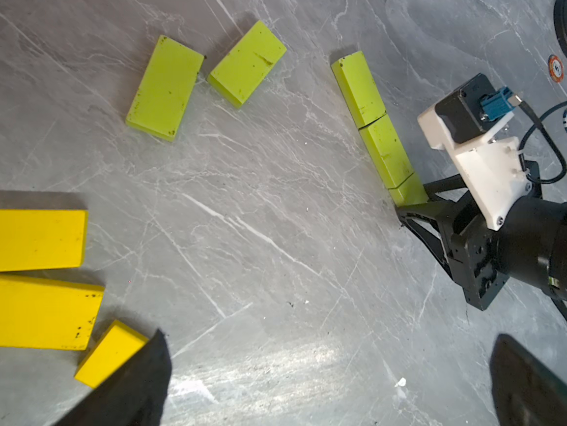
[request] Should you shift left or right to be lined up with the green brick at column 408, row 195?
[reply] right
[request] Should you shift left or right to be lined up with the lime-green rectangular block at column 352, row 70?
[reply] right
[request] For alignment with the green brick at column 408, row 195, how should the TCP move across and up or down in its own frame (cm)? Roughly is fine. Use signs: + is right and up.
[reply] [7, -8]
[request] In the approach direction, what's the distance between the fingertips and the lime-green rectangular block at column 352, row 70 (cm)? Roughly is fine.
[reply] 24
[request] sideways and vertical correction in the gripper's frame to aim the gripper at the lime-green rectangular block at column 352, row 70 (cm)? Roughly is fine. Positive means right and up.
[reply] [2, 3]
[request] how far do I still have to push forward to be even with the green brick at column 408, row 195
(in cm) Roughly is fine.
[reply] 21
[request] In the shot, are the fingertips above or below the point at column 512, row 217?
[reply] below
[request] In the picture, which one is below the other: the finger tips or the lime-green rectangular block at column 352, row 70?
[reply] the finger tips
